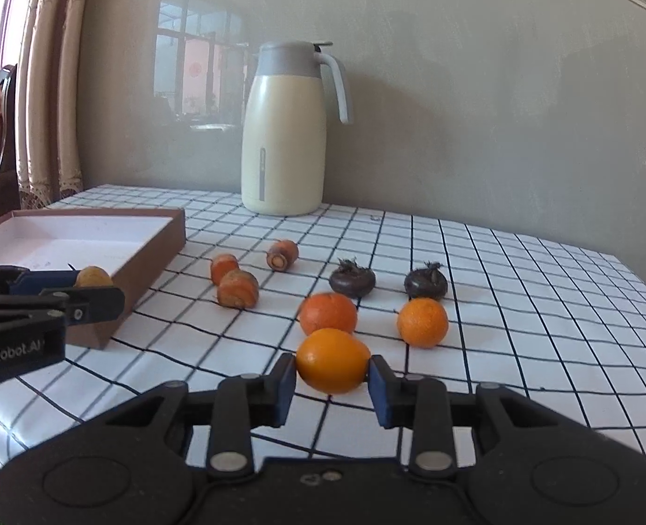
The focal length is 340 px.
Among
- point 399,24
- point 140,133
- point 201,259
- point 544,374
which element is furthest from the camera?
point 140,133

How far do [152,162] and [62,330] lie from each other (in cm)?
70.2

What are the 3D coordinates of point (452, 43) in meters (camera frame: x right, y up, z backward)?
(0.214, 0.374, -0.475)

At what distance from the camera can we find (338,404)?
0.203m

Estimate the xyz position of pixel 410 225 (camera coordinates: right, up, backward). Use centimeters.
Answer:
(13.7, 5.8, -53.4)

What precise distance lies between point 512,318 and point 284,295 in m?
0.224

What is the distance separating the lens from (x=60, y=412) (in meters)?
0.163

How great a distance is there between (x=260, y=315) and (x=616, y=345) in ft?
1.179

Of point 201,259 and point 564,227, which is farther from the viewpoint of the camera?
point 564,227

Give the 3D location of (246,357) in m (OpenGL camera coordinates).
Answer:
(-0.055, -0.067, -0.238)

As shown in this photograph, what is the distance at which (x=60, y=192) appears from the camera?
26.79 inches

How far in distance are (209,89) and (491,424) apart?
2.326 feet

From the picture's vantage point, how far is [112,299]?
158mm

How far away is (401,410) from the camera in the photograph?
93 mm

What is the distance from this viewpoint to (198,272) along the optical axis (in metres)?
0.353

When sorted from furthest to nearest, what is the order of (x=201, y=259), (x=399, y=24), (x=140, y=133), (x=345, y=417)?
(x=140, y=133) → (x=399, y=24) → (x=201, y=259) → (x=345, y=417)

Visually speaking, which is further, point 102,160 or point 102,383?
point 102,160

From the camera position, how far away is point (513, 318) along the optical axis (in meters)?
0.304

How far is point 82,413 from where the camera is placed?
167mm

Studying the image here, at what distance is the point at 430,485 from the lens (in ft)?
0.159

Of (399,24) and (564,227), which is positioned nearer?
(399,24)

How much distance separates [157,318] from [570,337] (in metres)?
0.385

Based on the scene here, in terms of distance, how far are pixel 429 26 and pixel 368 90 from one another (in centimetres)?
16.4
